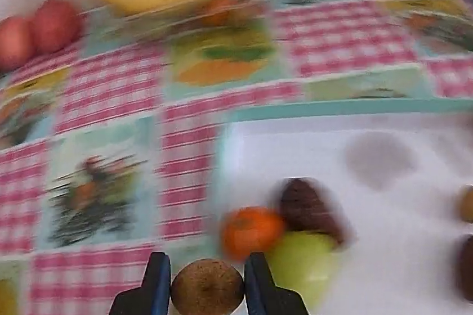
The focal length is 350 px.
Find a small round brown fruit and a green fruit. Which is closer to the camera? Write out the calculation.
Small round brown fruit: at (206, 291), depth ≈ 11.4 cm
Green fruit: at (300, 260), depth ≈ 17.5 cm
Depths: 11.4 < 17.5
Answer: small round brown fruit
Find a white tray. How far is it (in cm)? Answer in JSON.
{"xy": [391, 293], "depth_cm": 18.0}
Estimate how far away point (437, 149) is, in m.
0.216
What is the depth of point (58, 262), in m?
0.258
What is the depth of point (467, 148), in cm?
20.8
